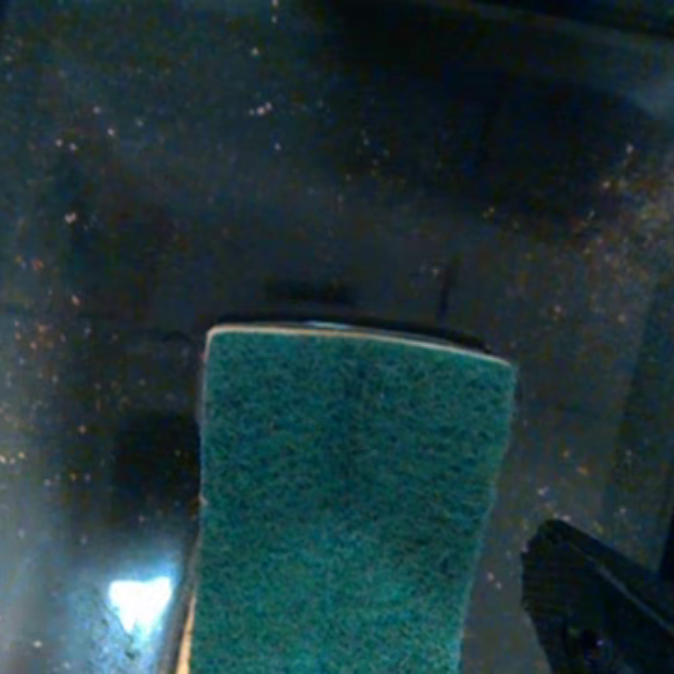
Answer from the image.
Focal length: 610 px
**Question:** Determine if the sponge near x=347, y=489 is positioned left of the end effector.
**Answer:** no

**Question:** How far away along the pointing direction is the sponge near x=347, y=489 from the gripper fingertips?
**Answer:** 1.3 cm

